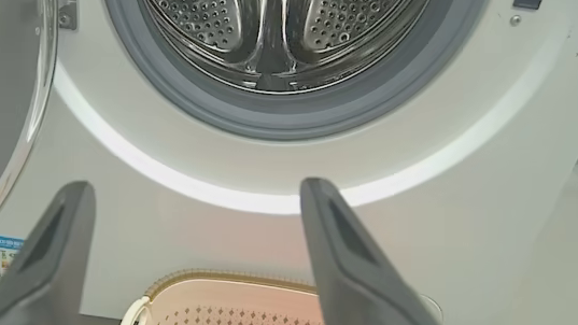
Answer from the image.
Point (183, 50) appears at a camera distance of 46.0 centimeters.
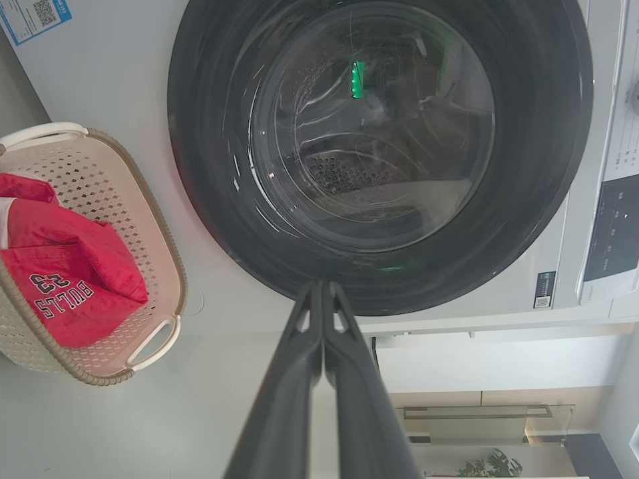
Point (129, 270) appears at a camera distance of 31.2 centimeters.
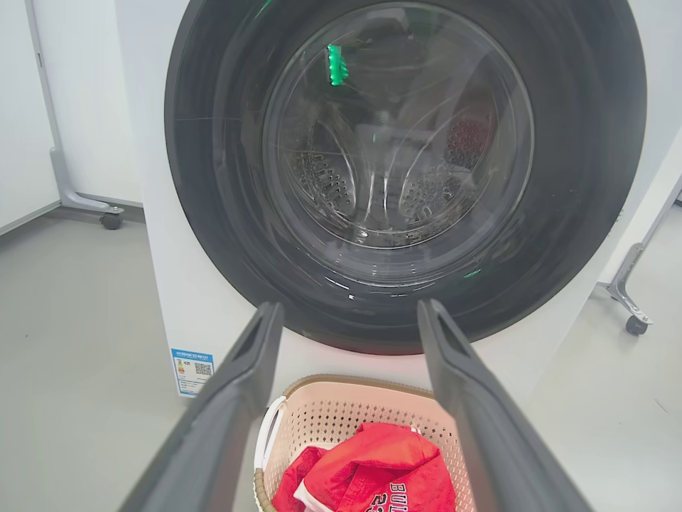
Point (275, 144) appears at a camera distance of 37.3 centimeters.
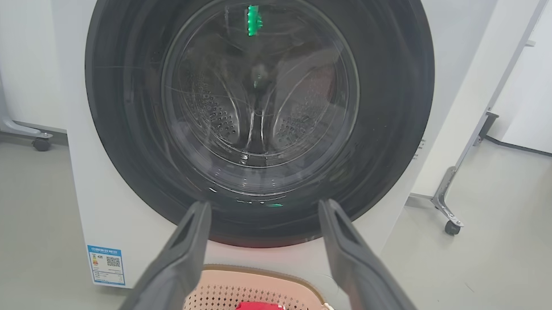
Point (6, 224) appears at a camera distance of 55.9 centimeters.
